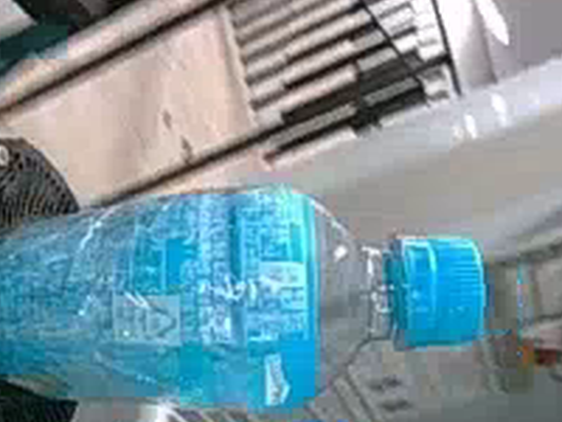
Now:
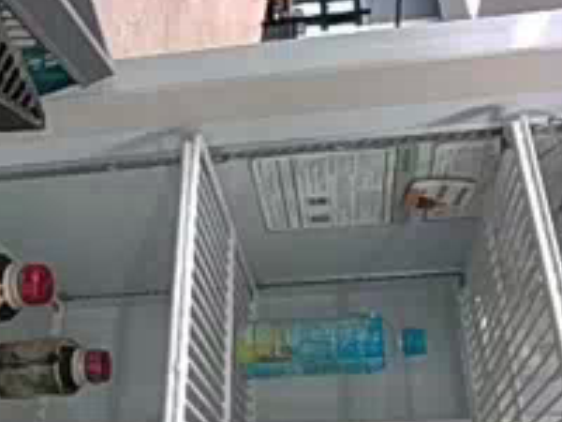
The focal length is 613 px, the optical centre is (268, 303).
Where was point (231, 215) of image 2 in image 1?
out of view
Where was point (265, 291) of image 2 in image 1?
out of view
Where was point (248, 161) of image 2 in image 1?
hidden
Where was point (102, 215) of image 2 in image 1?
out of view
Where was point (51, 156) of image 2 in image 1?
hidden
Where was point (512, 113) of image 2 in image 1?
out of view
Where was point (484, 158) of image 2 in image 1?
out of view
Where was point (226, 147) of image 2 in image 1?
hidden
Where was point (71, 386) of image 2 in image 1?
out of view
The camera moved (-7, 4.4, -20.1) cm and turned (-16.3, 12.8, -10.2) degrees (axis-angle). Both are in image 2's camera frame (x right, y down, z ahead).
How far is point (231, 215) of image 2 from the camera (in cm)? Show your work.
Same point in image 1: out of view, so can't triangulate
Depth by eye ≈ 68.5 cm
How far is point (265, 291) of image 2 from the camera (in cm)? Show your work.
Same point in image 1: out of view, so can't triangulate
Depth by eye ≈ 83.8 cm
